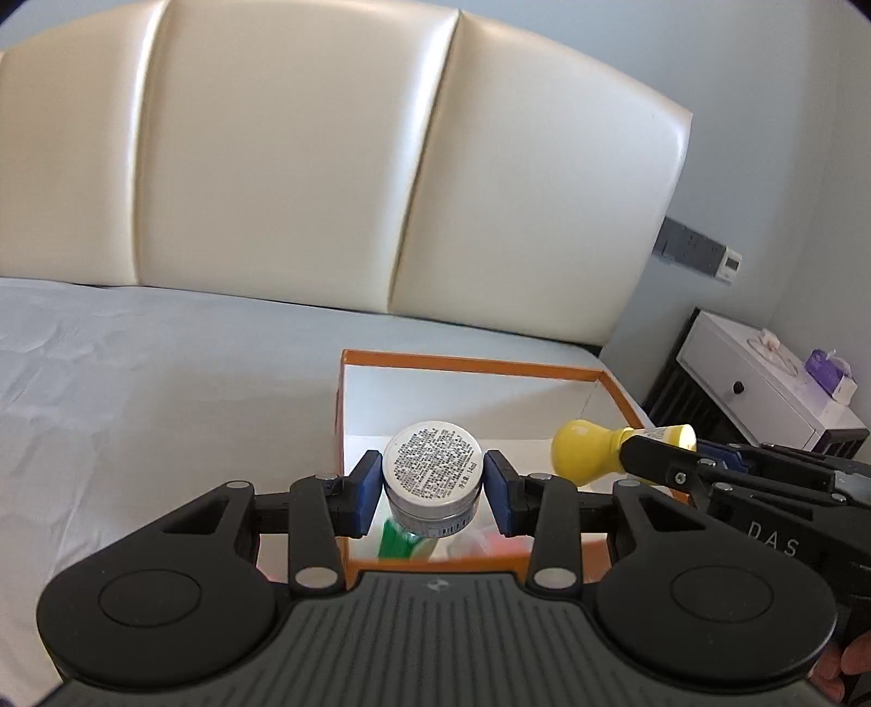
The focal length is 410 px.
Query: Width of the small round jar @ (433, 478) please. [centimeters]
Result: Roughly 3.3 centimeters.
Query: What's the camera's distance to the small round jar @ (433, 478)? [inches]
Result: Roughly 5.2 inches.
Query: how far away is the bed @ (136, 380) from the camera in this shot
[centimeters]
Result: Roughly 39.8 centimeters.
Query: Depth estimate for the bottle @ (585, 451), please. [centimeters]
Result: Roughly 19.7 centimeters.
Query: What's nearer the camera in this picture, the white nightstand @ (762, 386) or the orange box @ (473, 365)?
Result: The orange box.
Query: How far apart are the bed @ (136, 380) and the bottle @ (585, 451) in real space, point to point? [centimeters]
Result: Roughly 49.1 centimeters.
